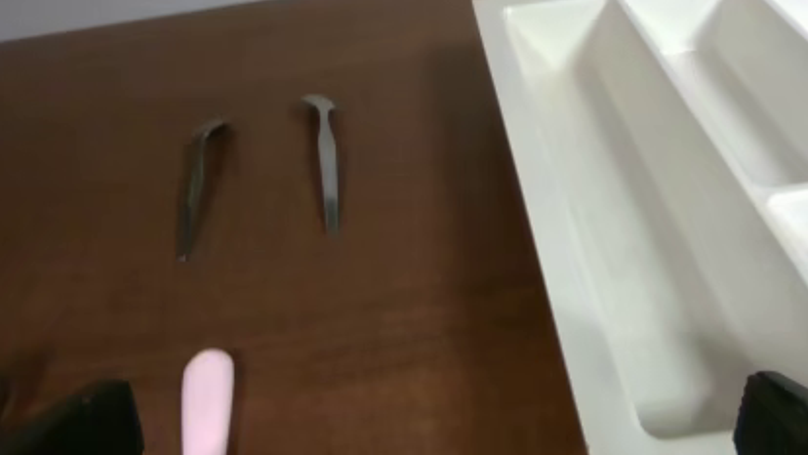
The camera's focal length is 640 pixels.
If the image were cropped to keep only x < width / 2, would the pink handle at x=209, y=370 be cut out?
no
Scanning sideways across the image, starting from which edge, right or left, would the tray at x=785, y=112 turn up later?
left
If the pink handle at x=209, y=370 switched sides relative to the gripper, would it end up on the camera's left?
no
